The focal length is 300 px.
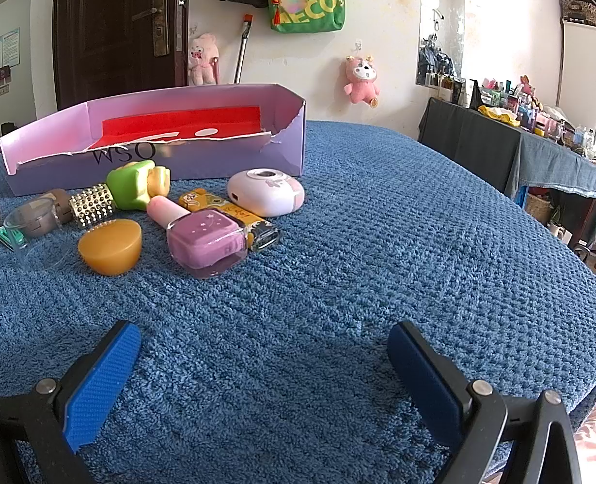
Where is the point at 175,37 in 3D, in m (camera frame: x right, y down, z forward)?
(-0.383, -0.680, 0.749)

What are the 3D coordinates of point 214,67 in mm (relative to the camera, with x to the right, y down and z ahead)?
(-340, -752, 1080)

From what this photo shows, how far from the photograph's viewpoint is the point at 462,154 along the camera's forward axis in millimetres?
1144

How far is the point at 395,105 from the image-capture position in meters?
1.358

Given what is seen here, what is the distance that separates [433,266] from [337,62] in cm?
135.0

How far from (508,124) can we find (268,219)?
50.72 inches

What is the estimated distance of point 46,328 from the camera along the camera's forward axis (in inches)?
3.83

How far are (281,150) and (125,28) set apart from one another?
1.048 metres

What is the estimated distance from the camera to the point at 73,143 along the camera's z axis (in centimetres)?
32.6

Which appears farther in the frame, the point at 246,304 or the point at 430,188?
the point at 430,188

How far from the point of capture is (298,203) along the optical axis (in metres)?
0.196

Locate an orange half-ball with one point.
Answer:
(110, 246)

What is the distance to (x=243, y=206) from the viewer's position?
7.34 inches

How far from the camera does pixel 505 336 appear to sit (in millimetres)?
117

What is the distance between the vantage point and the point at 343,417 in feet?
0.285

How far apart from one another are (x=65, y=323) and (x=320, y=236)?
150 millimetres

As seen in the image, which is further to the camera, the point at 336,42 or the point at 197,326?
the point at 336,42

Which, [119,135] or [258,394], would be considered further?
[119,135]
